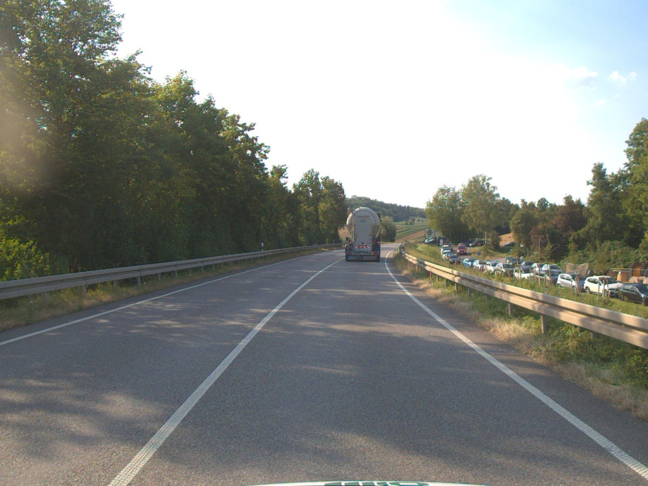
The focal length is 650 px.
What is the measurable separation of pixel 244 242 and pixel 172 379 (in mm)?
43208

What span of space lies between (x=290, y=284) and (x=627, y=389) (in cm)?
1742

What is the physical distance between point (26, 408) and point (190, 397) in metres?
1.49

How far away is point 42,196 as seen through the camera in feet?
75.0

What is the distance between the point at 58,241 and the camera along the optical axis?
77.7ft

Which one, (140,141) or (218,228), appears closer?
(140,141)

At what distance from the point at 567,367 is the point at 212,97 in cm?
2974

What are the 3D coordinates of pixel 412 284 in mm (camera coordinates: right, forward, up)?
(3289, 24174, -1471)

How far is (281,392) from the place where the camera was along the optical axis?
22.1 ft

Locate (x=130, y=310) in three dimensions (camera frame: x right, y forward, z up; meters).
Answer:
(-4.29, 14.61, -1.42)

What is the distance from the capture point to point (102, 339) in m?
10.2

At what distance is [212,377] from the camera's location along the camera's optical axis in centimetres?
748

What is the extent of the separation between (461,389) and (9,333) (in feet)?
25.3

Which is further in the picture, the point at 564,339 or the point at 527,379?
the point at 564,339

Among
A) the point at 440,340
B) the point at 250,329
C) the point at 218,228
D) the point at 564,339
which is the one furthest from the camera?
the point at 218,228

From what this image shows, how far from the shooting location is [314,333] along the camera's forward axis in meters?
11.2

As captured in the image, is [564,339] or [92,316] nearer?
[564,339]

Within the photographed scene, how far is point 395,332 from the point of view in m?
11.5

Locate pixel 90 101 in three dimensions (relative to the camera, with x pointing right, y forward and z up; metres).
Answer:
(-8.36, 23.67, 4.83)

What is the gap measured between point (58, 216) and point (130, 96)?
5293 millimetres

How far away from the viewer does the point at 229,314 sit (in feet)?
45.9

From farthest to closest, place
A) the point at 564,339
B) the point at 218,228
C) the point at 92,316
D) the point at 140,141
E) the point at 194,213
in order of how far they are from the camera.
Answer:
1. the point at 218,228
2. the point at 194,213
3. the point at 140,141
4. the point at 92,316
5. the point at 564,339

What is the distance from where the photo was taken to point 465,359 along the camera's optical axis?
8797 mm
